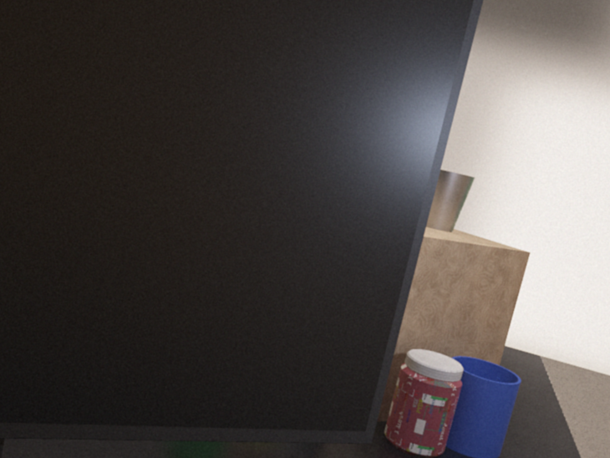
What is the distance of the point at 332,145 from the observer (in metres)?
0.460

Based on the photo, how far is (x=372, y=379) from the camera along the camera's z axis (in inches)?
20.32

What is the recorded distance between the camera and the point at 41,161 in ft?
1.269

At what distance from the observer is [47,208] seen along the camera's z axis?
39.4 cm

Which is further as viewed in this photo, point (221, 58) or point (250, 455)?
point (250, 455)

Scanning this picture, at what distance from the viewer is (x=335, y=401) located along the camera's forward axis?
1.662 feet

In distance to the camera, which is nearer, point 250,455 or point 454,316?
point 250,455

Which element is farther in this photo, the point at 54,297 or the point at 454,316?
the point at 454,316

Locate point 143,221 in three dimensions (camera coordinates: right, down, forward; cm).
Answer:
(-10.7, -0.5, 41.8)

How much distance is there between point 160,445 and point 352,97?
413mm

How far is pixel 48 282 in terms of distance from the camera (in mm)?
403

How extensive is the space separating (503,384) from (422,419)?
0.382 feet

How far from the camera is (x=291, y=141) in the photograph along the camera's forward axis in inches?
17.61

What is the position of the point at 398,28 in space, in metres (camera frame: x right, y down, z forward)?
(0.068, -0.145, 0.461)

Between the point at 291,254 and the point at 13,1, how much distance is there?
9.46 inches

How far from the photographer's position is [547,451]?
0.865m

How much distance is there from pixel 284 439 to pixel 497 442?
0.411 meters
